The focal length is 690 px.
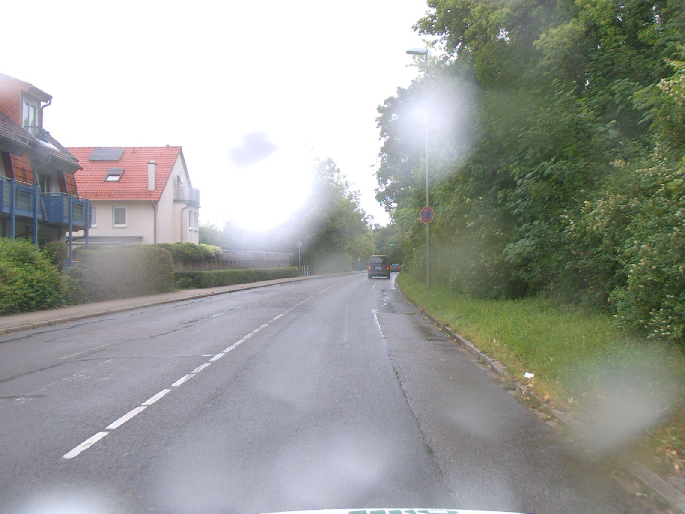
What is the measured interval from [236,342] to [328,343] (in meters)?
1.67

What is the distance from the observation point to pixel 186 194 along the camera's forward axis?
56.2 meters

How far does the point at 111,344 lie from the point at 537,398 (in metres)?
8.32

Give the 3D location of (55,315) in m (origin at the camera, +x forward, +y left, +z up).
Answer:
(19.95, 8.16, -1.57)

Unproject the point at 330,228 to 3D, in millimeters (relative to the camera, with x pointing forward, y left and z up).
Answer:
(75091, 1309, 3002)

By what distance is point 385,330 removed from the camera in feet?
48.2

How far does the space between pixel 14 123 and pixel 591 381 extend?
28.8m

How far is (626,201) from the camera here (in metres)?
11.7

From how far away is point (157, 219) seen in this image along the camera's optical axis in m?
49.1

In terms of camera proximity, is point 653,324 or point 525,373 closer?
point 525,373

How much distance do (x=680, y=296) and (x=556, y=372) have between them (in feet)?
6.96

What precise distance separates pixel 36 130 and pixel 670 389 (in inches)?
1217

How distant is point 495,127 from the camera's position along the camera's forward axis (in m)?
16.5

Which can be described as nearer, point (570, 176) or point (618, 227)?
point (618, 227)

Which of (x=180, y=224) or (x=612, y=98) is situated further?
(x=180, y=224)

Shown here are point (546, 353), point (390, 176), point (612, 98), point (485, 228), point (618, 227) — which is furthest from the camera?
point (390, 176)

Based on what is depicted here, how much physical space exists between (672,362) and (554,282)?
9.70 m

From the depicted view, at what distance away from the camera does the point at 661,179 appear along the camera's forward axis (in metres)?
9.99

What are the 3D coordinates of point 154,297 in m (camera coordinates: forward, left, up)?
(28.42, 7.63, -1.59)

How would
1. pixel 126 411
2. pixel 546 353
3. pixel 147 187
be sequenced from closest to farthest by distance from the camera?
pixel 126 411 → pixel 546 353 → pixel 147 187

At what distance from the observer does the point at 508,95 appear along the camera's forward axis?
61.0 feet

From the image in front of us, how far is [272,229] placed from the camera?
75.3 m

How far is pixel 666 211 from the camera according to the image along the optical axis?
336 inches
